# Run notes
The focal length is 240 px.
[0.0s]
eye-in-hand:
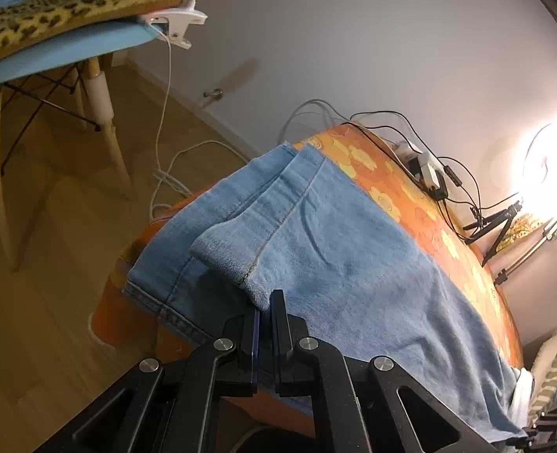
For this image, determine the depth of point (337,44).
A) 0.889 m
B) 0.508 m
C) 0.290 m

B)

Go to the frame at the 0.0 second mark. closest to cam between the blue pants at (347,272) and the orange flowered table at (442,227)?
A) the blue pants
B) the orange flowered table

A)

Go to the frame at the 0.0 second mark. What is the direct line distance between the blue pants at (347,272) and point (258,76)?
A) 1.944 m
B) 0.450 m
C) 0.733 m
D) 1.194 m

C)

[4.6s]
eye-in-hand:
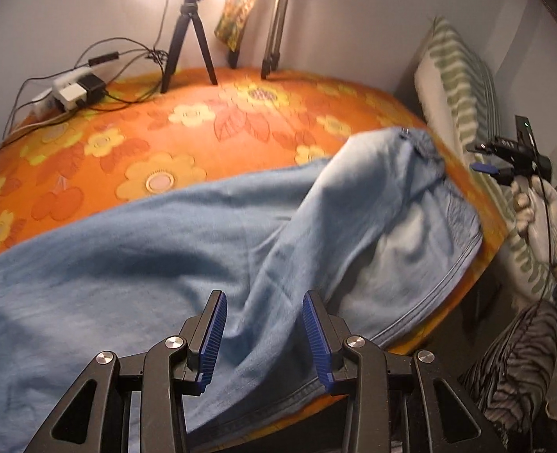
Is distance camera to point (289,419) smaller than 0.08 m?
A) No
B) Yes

A)

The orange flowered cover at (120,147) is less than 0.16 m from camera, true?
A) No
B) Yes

A)

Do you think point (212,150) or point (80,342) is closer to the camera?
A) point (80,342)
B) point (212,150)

A)

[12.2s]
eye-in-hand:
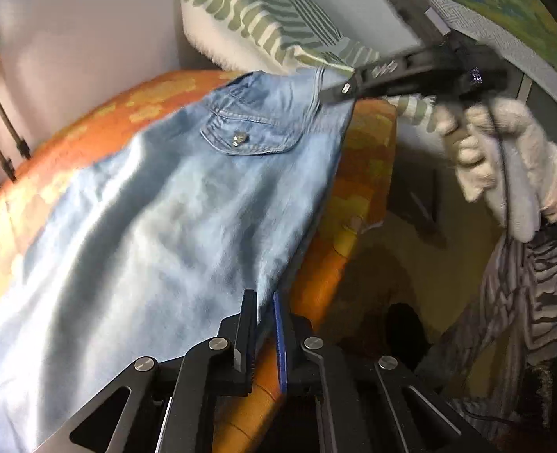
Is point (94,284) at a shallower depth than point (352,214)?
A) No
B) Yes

B)

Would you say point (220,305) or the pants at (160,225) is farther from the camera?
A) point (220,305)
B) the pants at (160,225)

B)

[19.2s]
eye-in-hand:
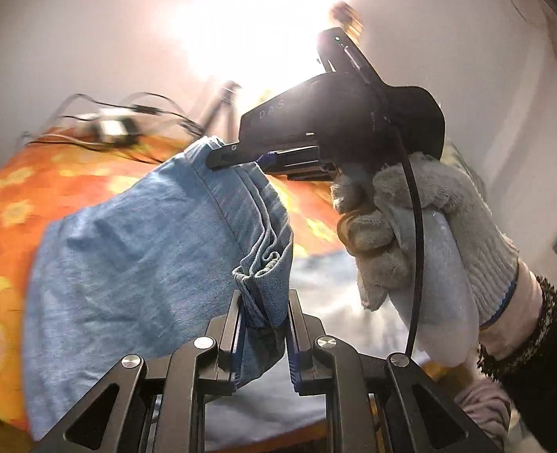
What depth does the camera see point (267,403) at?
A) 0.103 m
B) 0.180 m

B)

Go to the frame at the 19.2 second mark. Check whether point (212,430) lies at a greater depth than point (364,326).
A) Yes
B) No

B)

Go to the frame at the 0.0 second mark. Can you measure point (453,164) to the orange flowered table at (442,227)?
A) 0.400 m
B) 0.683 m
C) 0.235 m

C)

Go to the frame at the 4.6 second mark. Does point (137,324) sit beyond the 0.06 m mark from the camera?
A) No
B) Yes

B)

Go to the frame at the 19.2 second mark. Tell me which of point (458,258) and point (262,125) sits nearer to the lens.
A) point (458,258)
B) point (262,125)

A)

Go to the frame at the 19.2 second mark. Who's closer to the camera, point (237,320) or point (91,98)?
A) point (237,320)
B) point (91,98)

A)

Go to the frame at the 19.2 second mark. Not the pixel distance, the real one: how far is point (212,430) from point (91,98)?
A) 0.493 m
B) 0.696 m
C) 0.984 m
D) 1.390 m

B)

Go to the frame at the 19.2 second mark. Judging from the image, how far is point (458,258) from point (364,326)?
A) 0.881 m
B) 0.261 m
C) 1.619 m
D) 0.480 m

B)

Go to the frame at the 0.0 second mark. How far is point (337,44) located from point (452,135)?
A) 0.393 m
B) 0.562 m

A)

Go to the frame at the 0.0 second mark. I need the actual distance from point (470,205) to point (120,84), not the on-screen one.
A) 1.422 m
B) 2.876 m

A)

